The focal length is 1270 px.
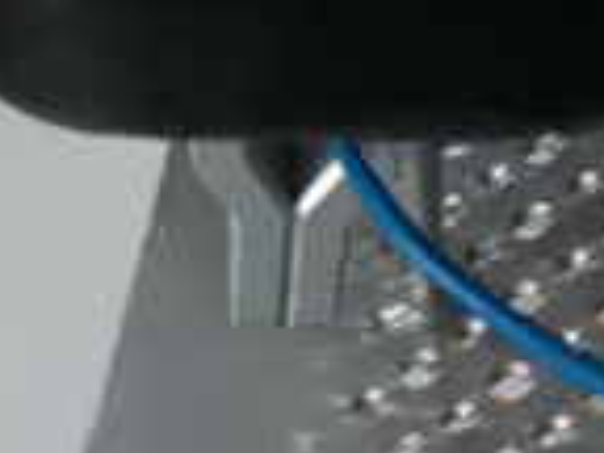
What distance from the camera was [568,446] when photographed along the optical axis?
278 millimetres

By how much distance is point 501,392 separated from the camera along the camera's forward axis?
11.24 inches

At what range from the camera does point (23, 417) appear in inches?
12.16

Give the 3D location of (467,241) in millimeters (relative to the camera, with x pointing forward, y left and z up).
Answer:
(303, -39, -3)

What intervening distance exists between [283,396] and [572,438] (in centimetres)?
6.4

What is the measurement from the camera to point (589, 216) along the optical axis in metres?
0.303

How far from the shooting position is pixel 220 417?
29.1 centimetres

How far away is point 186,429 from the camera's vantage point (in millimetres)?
291

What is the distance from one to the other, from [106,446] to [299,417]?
45 millimetres

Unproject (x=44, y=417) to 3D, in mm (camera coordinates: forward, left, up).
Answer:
(308, 63, -47)

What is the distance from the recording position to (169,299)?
1.011 ft

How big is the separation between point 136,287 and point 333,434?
0.205ft

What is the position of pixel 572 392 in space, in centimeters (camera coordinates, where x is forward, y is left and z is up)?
(28.4, -5.9, -3.6)

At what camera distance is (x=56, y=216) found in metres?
0.336

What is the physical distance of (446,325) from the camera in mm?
295
